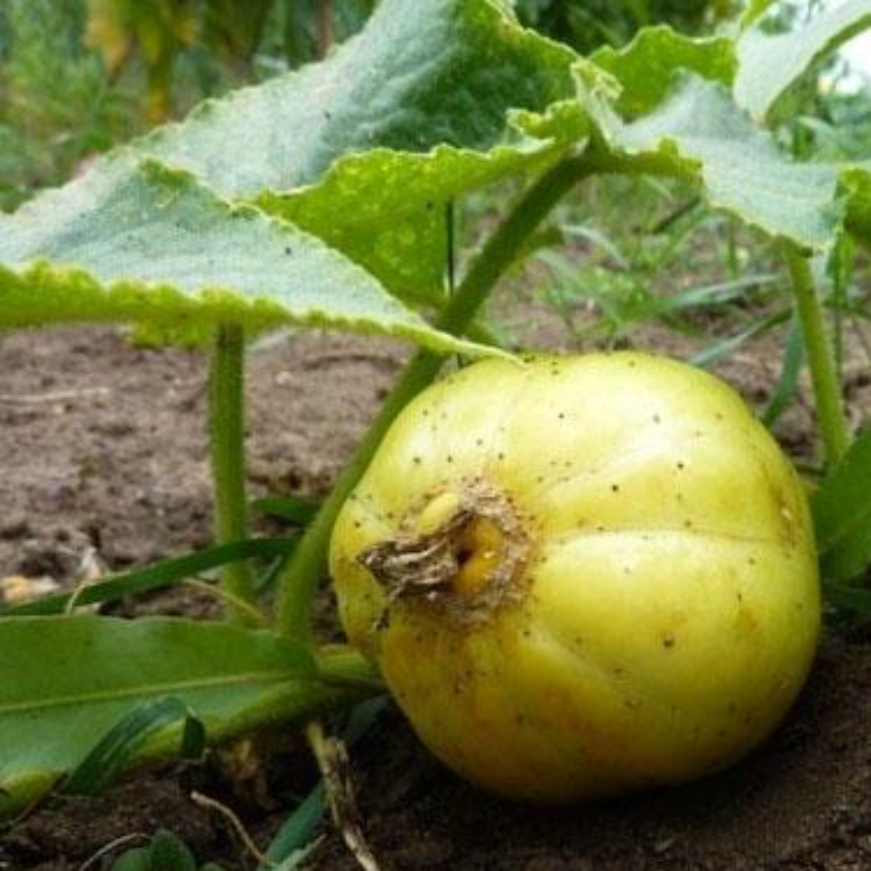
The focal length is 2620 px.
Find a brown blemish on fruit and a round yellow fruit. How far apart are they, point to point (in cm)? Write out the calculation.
Brown blemish on fruit: at (454, 556), depth ≈ 47.3 cm
Round yellow fruit: at (581, 572), depth ≈ 47.2 cm
Offset in the image plane ≈ 2.3 cm
Depth offset = 47.3 - 47.2 = 0.1 cm
Distance = √(offset in the image plane² + depth offset²) = √(2.3² + 0.1²) = 2.3 cm
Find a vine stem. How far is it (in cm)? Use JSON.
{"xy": [416, 382], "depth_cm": 54.1}
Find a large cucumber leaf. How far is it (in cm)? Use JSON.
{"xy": [823, 196], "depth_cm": 49.6}
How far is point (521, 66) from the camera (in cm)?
56.6
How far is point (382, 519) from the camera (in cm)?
49.3
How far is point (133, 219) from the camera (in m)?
0.46
